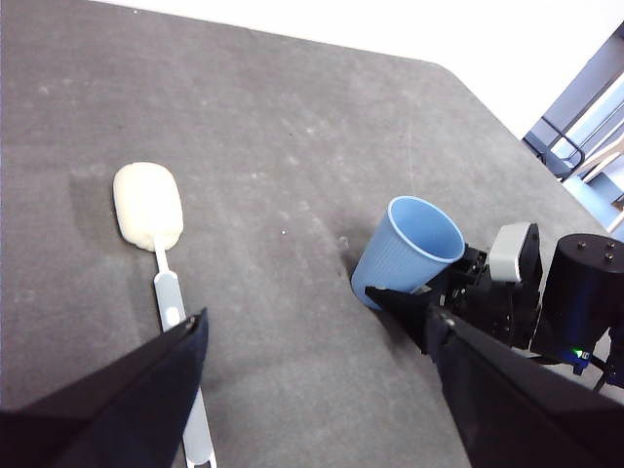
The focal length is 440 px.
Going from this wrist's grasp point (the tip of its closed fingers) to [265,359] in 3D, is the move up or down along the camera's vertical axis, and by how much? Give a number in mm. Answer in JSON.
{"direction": "down", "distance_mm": 80}

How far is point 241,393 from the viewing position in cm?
35.1

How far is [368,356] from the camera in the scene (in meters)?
0.424

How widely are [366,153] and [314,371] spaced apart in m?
0.378

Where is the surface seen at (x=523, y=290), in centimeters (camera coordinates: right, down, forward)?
(16.1, 4.4, 35.2)

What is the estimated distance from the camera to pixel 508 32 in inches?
42.72

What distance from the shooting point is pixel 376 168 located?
0.653m

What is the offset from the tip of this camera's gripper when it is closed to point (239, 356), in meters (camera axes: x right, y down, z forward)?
(-0.067, 0.075, 0.237)

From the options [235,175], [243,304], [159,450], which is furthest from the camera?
[235,175]

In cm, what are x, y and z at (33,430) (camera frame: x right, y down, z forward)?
(-4.1, 2.8, 6.3)

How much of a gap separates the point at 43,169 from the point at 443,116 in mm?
700

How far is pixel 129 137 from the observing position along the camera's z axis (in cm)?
48.8

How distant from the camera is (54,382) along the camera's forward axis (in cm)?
30.2

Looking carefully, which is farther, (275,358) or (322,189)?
(322,189)

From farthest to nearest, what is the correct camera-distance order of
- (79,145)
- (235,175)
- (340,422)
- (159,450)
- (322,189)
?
1. (322,189)
2. (235,175)
3. (79,145)
4. (340,422)
5. (159,450)

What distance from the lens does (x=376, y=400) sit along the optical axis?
39.7cm

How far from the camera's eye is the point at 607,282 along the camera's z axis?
311mm

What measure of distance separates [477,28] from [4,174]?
100.1 centimetres

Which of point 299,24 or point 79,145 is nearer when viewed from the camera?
point 79,145

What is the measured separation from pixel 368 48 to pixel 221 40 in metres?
0.361

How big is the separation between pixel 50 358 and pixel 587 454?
338mm

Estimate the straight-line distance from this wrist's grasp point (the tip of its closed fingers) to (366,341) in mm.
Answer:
316

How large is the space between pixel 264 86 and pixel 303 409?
0.488 m

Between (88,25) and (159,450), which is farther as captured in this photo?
(88,25)

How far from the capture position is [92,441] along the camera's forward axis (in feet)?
0.250

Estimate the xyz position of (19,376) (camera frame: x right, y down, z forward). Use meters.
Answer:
(-0.200, 0.095, 0.295)

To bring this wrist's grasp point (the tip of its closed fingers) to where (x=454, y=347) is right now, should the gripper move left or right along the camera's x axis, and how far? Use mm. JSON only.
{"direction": "right", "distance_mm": 35}
